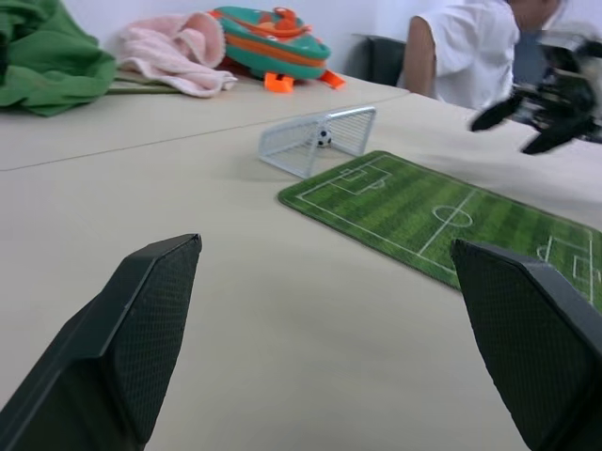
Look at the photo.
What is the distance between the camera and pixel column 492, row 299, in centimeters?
The depth is 8.2cm.
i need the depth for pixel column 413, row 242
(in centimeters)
About 26.4cm from the camera.
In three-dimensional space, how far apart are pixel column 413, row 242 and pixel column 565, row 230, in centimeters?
Close to 16.3cm.
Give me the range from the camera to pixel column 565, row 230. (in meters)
Its depth is about 0.321m.
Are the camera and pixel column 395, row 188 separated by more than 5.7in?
yes
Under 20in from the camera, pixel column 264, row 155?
yes
